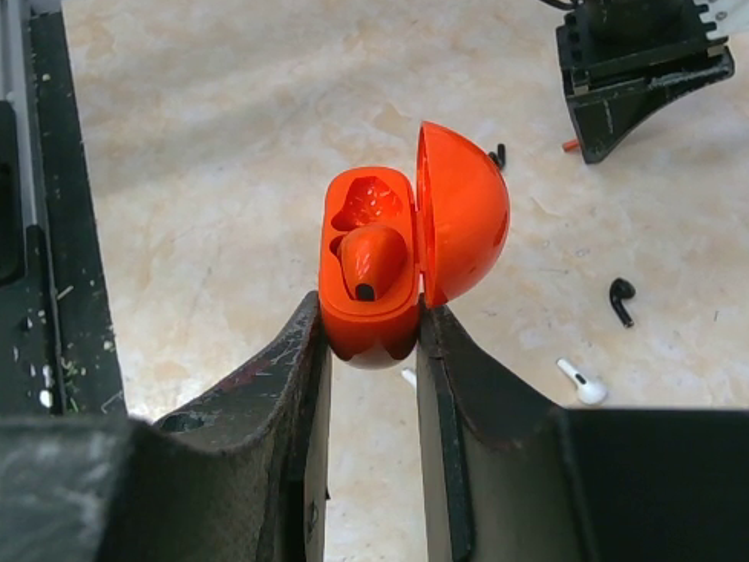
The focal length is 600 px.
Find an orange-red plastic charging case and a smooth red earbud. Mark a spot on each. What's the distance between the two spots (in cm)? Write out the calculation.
Orange-red plastic charging case: at (454, 233), depth ≈ 10.9 cm
Smooth red earbud: at (372, 253), depth ≈ 11.5 cm
Offset across the image ≈ 1.5 cm
Depth offset = 11.5 - 10.9 = 0.6 cm
Distance = sqrt(offset across the image^2 + depth offset^2) = sqrt(1.5^2 + 0.6^2) = 1.6 cm
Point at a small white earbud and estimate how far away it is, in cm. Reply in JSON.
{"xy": [590, 391], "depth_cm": 34.7}
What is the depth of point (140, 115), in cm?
51.7
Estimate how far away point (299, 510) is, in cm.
7.9
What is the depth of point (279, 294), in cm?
40.5
